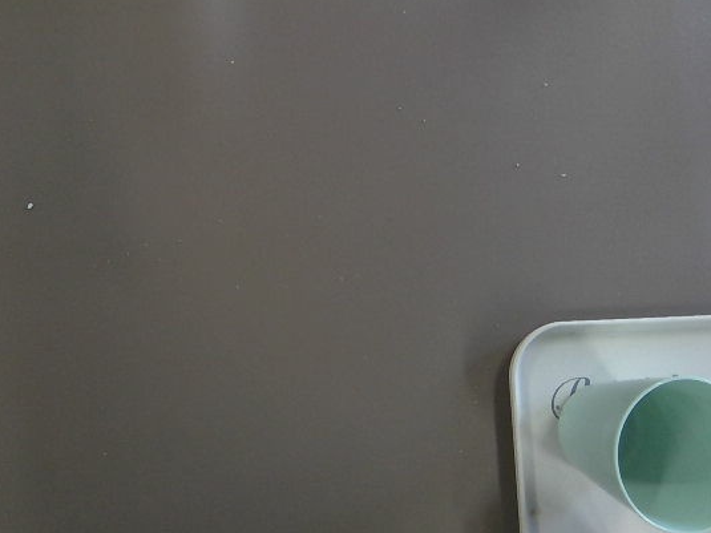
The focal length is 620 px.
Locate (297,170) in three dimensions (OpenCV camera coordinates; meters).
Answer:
(-0.036, -0.059, 0.382)

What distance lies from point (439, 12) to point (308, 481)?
0.308m

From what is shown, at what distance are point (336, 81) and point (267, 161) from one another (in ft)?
0.224

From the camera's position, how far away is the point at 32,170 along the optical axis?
359 millimetres

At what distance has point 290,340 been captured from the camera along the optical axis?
0.371 meters

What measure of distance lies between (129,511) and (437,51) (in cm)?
33.8

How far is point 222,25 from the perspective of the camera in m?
0.385

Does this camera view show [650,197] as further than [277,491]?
Yes

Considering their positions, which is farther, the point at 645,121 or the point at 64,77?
the point at 645,121

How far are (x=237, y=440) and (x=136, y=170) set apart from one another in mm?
172

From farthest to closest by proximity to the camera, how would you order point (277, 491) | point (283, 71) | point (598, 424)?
point (283, 71), point (277, 491), point (598, 424)

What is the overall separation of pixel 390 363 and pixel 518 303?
91mm

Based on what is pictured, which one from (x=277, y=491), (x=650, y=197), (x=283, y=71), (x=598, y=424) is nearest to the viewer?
(x=598, y=424)

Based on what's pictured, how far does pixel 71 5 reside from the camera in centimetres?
37.2

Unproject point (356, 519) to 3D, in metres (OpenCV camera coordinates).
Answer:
(0.001, 0.149, 0.367)

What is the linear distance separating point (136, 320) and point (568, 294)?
26.8cm

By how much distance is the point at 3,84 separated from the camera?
0.362 meters

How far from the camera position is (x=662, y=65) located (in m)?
0.426

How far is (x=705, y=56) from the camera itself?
1.417 feet

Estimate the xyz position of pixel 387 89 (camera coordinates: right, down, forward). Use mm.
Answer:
(20, -113, 396)

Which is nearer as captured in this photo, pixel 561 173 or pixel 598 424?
pixel 598 424

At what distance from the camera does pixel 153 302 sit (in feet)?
1.188

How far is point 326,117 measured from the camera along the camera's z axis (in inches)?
15.30
